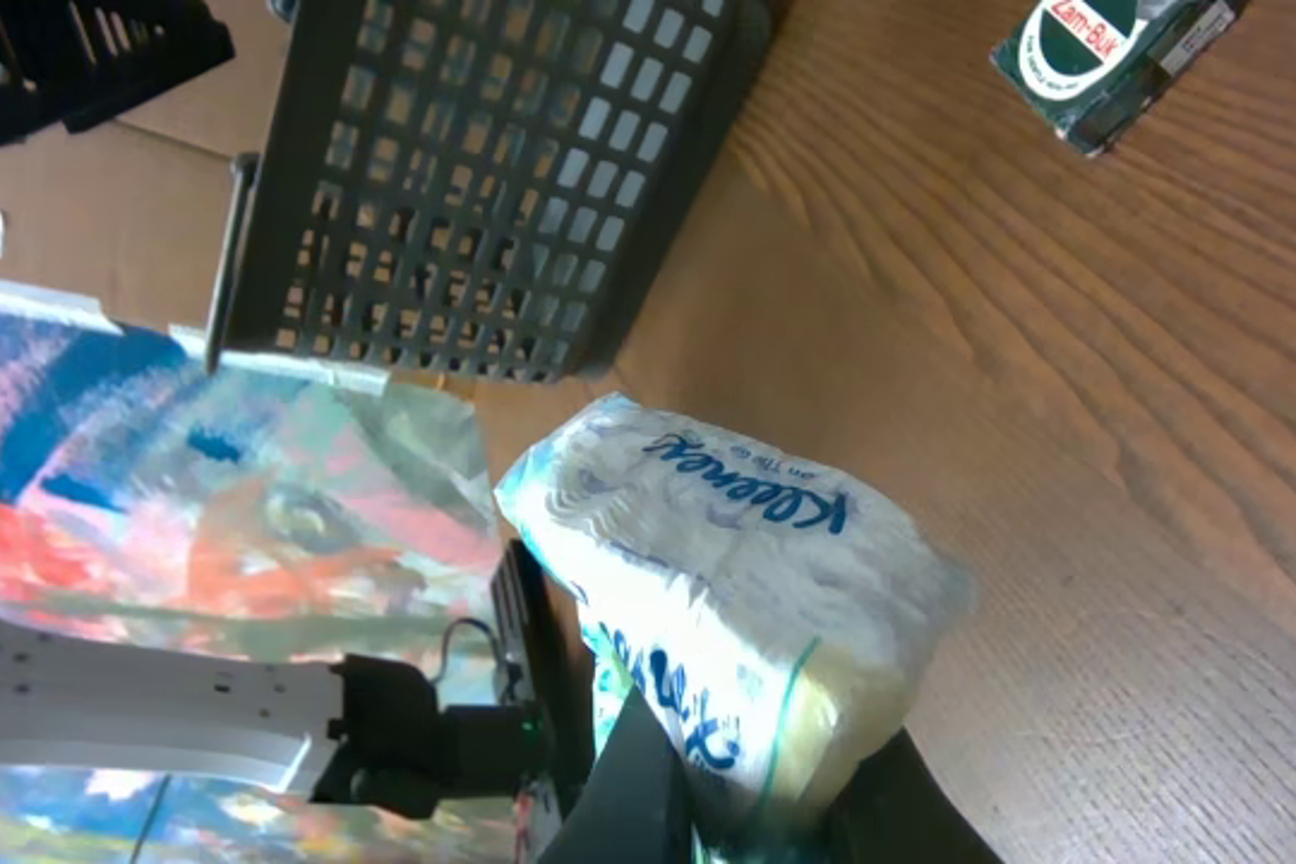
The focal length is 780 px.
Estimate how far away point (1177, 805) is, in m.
0.228
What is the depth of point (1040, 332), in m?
0.304
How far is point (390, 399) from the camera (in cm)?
98.9
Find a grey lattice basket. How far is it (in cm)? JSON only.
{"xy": [500, 128], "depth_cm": 48.9}
